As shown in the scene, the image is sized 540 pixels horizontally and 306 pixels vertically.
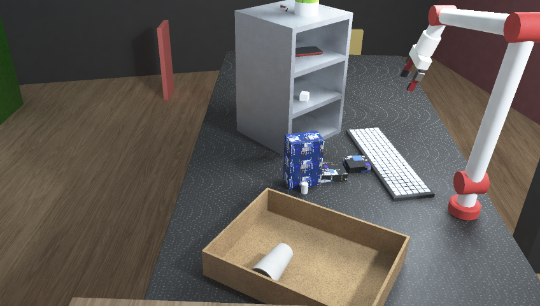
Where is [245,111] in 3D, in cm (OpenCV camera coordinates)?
(-8.6, -14.7, 170.8)

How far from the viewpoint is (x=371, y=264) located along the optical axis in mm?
1188

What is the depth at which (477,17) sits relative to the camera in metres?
1.267

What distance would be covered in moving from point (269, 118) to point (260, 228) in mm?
453

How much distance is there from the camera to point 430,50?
163.9 cm

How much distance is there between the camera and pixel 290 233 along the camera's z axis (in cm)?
128.4

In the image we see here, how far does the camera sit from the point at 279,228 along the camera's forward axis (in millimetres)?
1301

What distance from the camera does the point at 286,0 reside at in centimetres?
169.7

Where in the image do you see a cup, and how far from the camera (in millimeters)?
(274,262), 1103 millimeters

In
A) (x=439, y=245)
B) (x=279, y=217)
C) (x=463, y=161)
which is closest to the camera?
(x=439, y=245)

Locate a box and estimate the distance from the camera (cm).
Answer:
(333, 173), 150.0 cm

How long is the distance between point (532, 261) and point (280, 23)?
174.1 cm

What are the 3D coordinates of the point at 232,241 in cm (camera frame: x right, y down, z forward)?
(-9.6, 22.3, 122.4)

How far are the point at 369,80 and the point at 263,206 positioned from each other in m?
1.126

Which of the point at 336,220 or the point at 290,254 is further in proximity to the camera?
the point at 336,220

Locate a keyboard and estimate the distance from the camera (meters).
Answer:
(389, 165), 1.564 meters

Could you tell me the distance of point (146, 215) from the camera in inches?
105.71

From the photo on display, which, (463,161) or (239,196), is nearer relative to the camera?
(239,196)

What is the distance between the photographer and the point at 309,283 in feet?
3.711

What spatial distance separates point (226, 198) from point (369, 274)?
47.4cm
